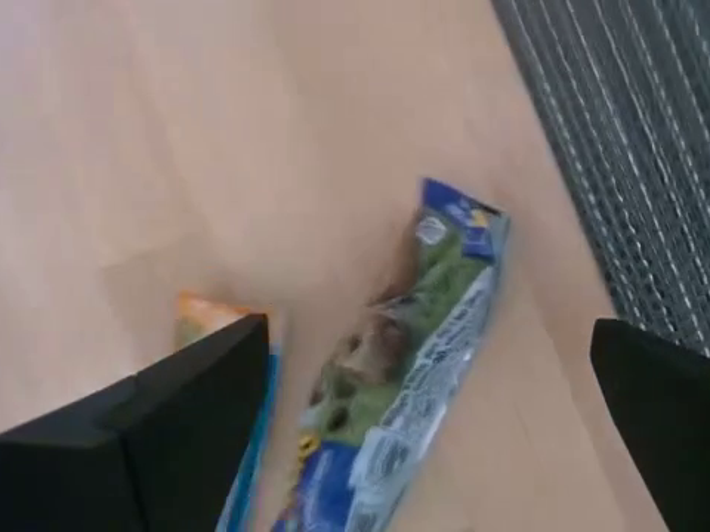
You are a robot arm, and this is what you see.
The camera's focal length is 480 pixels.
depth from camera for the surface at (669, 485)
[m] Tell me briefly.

Around 0.077 m.

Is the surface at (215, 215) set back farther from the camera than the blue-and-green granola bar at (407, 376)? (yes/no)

yes

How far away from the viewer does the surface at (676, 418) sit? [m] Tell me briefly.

I'd say 0.075 m.

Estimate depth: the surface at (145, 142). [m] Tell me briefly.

Around 0.180 m.

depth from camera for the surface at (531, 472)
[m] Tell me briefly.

Roughly 0.153 m from the viewpoint.

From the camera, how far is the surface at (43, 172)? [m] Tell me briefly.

Estimated at 0.193 m.

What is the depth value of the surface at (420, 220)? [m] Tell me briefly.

Maybe 0.143 m.

